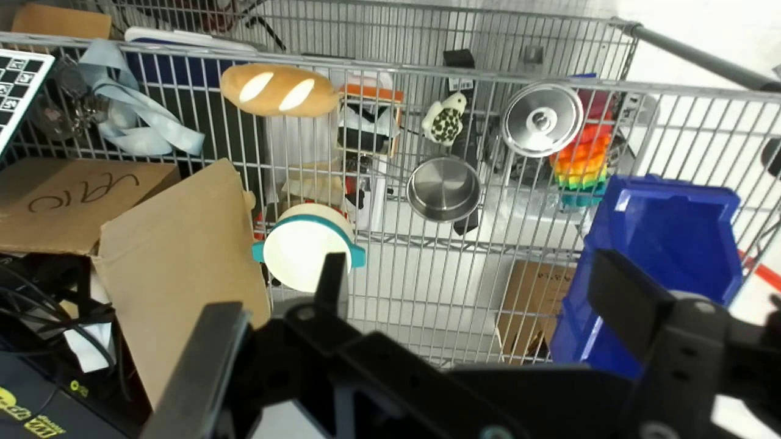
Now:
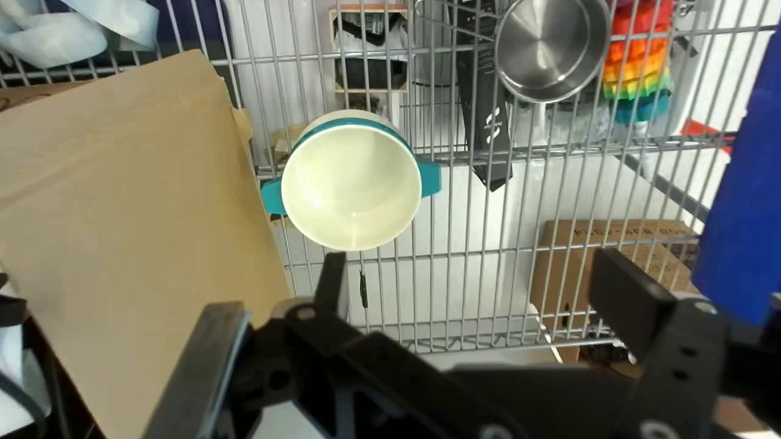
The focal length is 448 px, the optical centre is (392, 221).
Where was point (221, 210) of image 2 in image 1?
[227, 254]
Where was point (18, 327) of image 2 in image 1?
[110, 323]
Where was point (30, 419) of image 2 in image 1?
[107, 365]
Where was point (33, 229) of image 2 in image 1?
[122, 274]
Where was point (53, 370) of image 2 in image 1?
[119, 344]
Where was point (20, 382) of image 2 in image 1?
[106, 347]
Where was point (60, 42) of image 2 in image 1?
[145, 144]
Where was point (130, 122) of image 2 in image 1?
[179, 211]
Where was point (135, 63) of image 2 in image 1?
[187, 157]
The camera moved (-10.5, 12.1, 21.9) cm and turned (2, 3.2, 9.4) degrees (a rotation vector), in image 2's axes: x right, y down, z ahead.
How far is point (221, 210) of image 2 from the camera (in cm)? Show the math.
Match in image 1: (227, 254)
Lens distortion: small
With the camera's turn undone = (227, 254) rotated by (-2, -3.2, -9.4) degrees = (206, 300)
Shift in y = 300 − 210 = 90 px
Pixels from centre = 300 − 221 = 79 px
Depth = (focal length × move down − pixels from centre × move ahead) / shift = (448 × 12.1 − 79 × 21.9) / 90 = (5420.8 − 1730.1) / 90 = 3690.7 / 90 = 41.0 cm
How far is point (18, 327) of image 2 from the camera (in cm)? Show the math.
Match in image 1: (110, 323)
Lens distortion: small
With the camera's turn undone = (110, 323) rotated by (-2, -3.2, -9.4) degrees = (94, 393)
Shift in x = 94 − 18 = 76 px
Pixels from centre = 94 − 392 = -298 px
Depth = (focal length × move right − pixels from centre × move ahead) / shift = (448 × (-10.5) − (-298) × 21.9) / 76 = (-4704 − (-6526.2)) / 76 = 1822.2 / 76 = 24.0 cm
